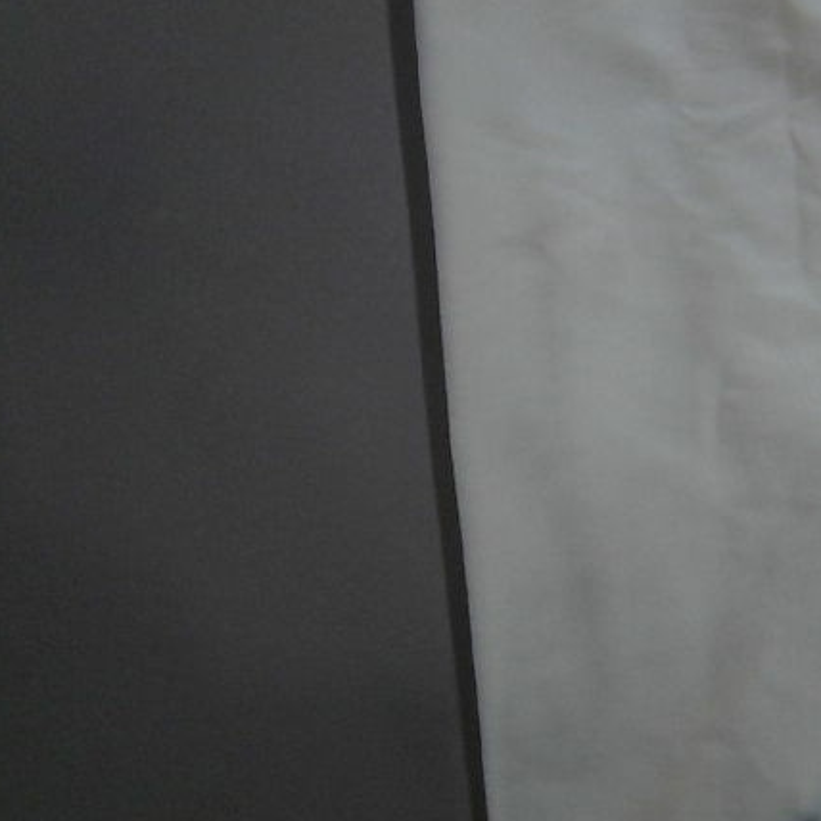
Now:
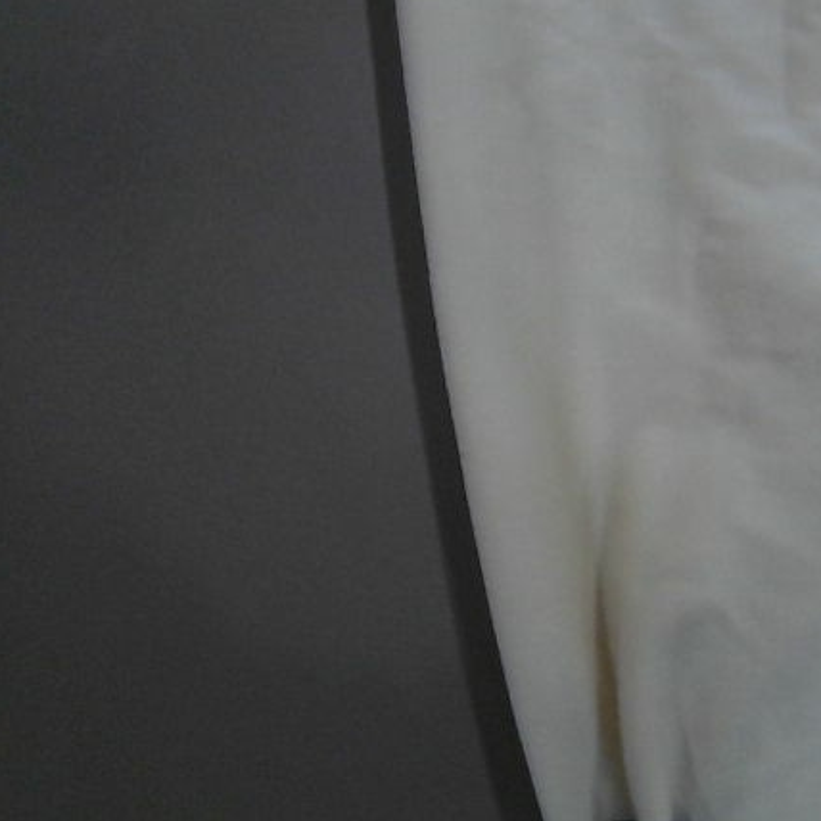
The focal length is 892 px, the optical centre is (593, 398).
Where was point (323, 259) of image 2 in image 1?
[353, 413]
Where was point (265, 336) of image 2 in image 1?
[294, 490]
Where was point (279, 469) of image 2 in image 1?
[304, 624]
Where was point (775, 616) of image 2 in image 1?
[802, 777]
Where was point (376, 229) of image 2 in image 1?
[406, 383]
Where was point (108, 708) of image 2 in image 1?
out of view
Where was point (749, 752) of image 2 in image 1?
out of view
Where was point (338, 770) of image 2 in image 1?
out of view
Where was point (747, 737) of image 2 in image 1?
out of view
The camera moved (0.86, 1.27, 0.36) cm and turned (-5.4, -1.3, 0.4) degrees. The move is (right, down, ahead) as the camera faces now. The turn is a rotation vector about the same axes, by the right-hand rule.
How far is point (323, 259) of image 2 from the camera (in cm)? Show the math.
Same point in image 1: (353, 413)
Lens distortion: small
Corrected for the turn = (353, 413) rotated by (5.4, 1.3, -0.4) degrees = (374, 331)
Shift in y = 331 - 259 = 72 px
Pixels from centre = 331 - 398 = -67 px
Depth = (focal length × move down - pixels from centre × move ahead) / shift = (892 × 1.27 - (-67) × 0.36) / 72 = (1132.84 - (-24.12)) / 72 = 1156.96 / 72 = 16.1 cm
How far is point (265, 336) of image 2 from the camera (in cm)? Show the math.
Same point in image 1: (294, 490)
Lens distortion: small
Corrected for the turn = (294, 490) rotated by (5.4, 1.3, -0.4) degrees = (318, 407)
Shift in y = 407 - 336 = 71 px
Pixels from centre = 407 - 398 = 9 px
Depth = (focal length × move down - pixels from centre × move ahead) / shift = (892 × 1.27 - 9 × 0.36) / 71 = (1132.84 - 3.24) / 71 = 1129.6 / 71 = 15.9 cm
